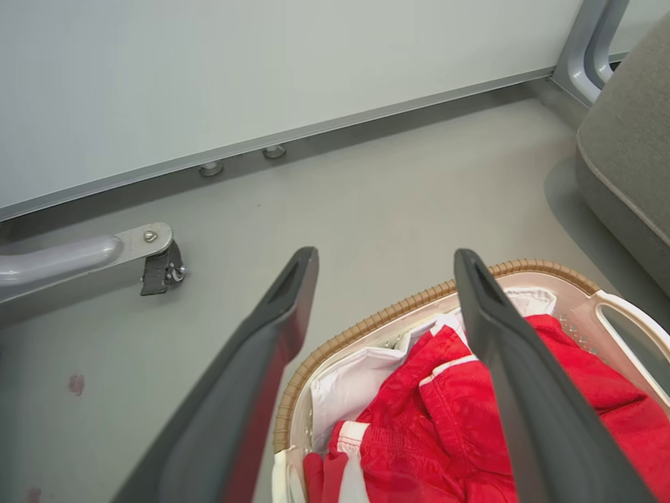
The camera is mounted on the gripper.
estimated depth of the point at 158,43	37.7 centimeters
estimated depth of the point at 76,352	44.7 centimeters
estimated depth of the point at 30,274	40.1 centimeters
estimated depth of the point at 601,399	23.0 centimeters
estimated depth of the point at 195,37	38.4 centimeters
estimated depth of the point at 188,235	52.7 centimeters
